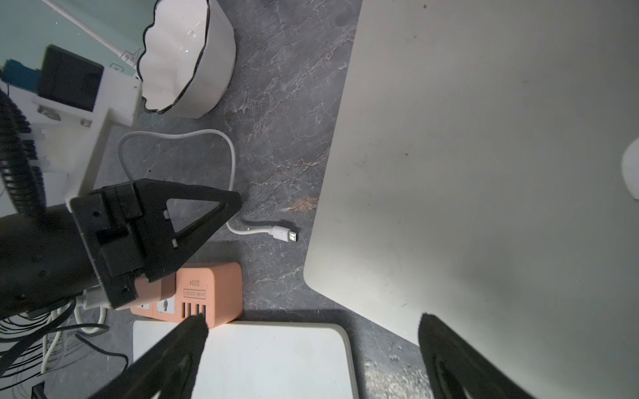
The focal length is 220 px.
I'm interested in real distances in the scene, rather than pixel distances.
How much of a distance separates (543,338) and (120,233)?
0.234 meters

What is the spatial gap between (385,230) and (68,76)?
0.212m

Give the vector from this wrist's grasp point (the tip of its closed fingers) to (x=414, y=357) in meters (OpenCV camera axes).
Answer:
(0.062, 0.041, 0.043)

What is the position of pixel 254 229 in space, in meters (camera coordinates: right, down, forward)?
(-0.056, 0.028, 0.213)

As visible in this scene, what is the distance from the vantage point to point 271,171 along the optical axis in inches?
8.29

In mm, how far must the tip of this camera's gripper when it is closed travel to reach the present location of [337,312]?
78

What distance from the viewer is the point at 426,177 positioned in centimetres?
13.1

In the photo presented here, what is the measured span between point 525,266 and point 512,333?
30 mm

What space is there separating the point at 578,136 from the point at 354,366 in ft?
0.565

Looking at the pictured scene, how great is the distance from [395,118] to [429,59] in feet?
0.120

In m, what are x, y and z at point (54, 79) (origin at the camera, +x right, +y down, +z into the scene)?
(-0.152, -0.065, 0.131)

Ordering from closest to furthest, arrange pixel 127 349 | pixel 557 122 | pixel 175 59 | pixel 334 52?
pixel 557 122 → pixel 334 52 → pixel 175 59 → pixel 127 349

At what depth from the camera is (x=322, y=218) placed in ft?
0.540

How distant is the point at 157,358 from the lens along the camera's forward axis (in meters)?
0.068

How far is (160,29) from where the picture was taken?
0.902ft

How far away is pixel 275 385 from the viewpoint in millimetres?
172

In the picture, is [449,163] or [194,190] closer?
[449,163]

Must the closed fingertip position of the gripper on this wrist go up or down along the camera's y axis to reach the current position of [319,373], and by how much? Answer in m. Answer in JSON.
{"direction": "down", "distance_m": 0.063}

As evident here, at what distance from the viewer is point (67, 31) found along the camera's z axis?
0.880ft

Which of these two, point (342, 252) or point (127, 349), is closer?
point (342, 252)

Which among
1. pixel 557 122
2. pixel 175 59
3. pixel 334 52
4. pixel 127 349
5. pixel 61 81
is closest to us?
pixel 557 122

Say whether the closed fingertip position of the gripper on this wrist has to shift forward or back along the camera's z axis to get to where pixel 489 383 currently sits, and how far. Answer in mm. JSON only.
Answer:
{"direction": "back", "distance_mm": 35}

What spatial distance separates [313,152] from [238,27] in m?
0.180

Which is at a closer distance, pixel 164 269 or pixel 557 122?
pixel 557 122

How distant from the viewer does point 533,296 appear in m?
0.104

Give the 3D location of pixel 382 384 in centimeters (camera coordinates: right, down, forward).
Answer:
(4.5, 11.3, 14.6)

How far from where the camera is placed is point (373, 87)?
0.501ft
